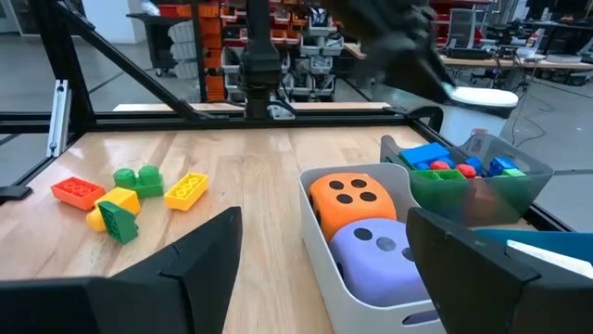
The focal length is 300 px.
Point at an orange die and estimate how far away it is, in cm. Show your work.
Location: (348, 198)
Opposite edges: (315, 212), (385, 189)
Apparent size = √((385 − 315)² + (212 − 189)²) = 74 px
Real size ≈ 8.0 cm
Depth = focal length × real size ÷ apparent size = 300 × 8.0 ÷ 74 = 32.4 cm
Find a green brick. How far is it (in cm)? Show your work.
Location: (118, 217)
Opposite edges: (106, 225), (133, 215)
Apparent size = √((133 − 106)² + (225 − 215)²) = 29 px
Real size ≈ 3.4 cm
Depth = focal length × real size ÷ apparent size = 300 × 3.4 ÷ 29 = 35.2 cm
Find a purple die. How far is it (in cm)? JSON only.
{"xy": [369, 247], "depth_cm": 24.7}
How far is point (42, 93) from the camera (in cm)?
301.9
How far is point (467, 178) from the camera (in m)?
0.359
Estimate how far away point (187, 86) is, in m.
3.074
